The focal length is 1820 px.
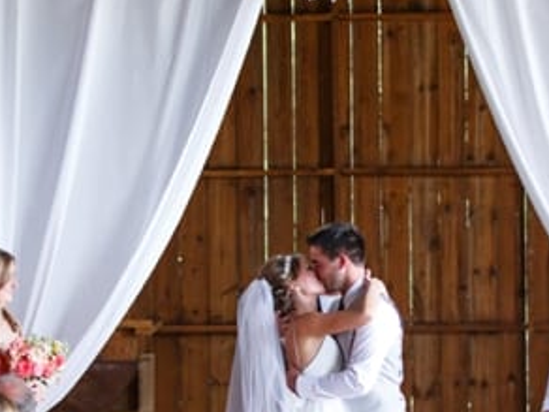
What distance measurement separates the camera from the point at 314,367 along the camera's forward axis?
653 centimetres

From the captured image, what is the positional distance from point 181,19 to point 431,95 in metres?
4.26

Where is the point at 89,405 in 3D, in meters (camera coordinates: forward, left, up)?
(10.07, 1.02, -1.10)

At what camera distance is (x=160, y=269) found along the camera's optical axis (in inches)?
433

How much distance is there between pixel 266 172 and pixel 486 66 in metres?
4.19

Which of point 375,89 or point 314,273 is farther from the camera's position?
point 375,89

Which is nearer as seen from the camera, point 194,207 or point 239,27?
point 239,27

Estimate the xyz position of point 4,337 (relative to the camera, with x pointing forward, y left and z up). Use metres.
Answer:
(6.56, 0.97, -0.47)

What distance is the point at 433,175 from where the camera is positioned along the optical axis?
11.0 m

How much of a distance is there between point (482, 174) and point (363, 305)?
14.9 feet

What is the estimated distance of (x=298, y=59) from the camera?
1105cm

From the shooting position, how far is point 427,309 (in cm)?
1097

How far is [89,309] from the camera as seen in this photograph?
6752mm

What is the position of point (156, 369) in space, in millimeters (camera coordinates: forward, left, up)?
(11021, 712, -991)

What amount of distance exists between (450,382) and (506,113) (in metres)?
4.34

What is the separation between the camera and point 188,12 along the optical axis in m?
6.90

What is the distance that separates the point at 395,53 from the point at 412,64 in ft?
0.40

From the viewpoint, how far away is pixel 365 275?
673 cm

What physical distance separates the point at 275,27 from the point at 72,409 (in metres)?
2.65

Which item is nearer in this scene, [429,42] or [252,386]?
[252,386]

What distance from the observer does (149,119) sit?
22.5ft
